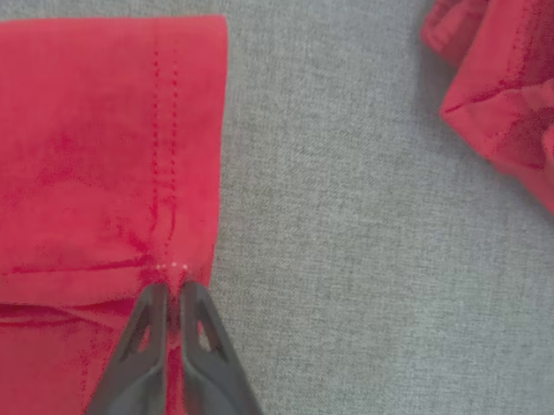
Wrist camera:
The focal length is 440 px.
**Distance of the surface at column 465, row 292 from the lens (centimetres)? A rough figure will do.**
17 cm.

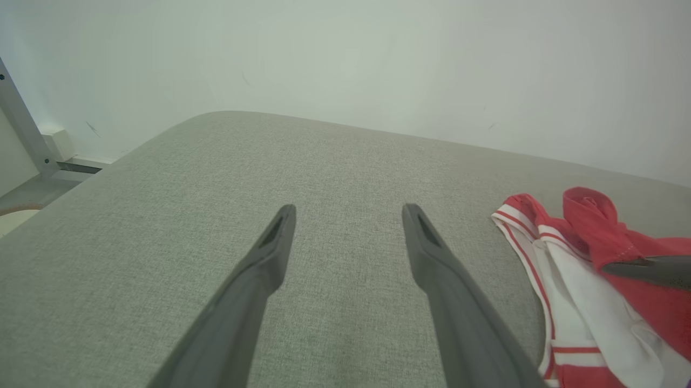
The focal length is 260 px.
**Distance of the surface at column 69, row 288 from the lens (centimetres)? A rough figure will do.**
18 cm.

